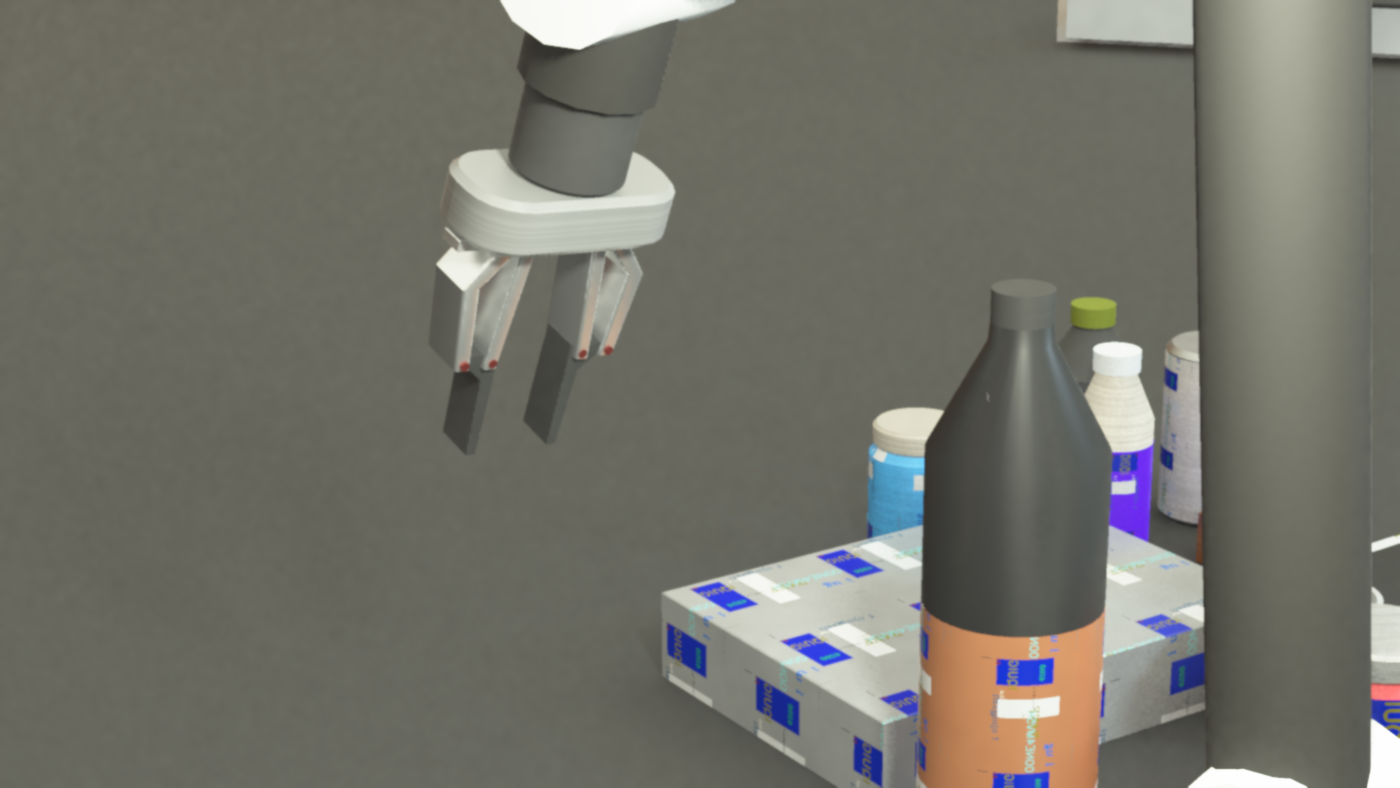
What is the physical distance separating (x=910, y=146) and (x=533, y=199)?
5.682 feet

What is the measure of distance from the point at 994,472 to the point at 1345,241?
10.68 inches

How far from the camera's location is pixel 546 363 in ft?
4.151

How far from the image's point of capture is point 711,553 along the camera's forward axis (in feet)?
5.750

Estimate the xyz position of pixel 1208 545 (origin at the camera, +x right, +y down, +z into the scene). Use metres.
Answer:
(0.198, 0.059, 1.037)

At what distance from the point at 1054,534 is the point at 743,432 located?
77.2 cm

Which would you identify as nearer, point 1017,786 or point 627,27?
point 627,27

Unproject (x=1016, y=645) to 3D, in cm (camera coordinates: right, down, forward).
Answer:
(14.7, 11.7, 123.7)

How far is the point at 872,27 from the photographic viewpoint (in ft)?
11.547

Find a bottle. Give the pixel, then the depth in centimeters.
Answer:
(1014,564), 122.4 centimeters

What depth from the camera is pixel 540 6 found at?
1126mm

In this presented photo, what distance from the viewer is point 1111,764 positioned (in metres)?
1.456

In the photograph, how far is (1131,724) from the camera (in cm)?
148.9

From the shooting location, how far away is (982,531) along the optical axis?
1.224m

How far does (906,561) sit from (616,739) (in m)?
0.221

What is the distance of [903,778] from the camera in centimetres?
140.1

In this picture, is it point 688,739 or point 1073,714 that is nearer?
point 1073,714

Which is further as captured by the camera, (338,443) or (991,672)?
(338,443)
